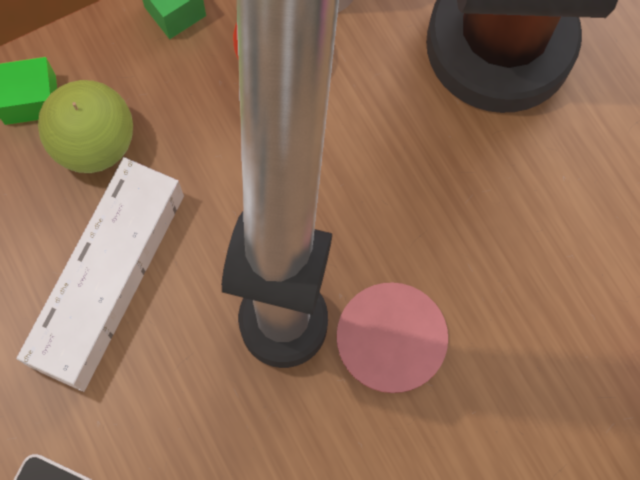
How far is pixel 411,184 from where the picture was taken? Tell me briefly.
About 844 millimeters from the camera.
For this image, determine the depth of the coaster at 392,337. Tell me briefly.
Maybe 801 millimeters.
What's the depth of the box at 102,275 in this frame? Answer in a sentence.
That's 777 millimeters.
what is distance of pixel 487,36 to the camera
Tell me briefly.
805 millimeters.
Does pixel 291,146 appear deeper in the image than pixel 171,216? (yes/no)
No
